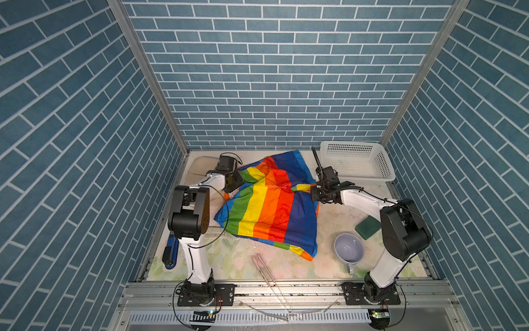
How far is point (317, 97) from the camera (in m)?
1.006
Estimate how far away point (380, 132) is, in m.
1.187
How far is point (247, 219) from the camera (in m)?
0.922
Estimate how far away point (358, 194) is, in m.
0.627
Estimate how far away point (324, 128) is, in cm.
115.2
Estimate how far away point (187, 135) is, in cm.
119.3
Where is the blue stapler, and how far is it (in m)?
(170, 253), 0.800 m
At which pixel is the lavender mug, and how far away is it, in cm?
(349, 248), 86.1 cm
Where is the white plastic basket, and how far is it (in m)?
(362, 162), 1.194 m
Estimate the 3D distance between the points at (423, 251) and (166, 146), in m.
1.343
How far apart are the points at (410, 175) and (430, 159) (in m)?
0.153
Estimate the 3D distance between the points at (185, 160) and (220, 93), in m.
0.507
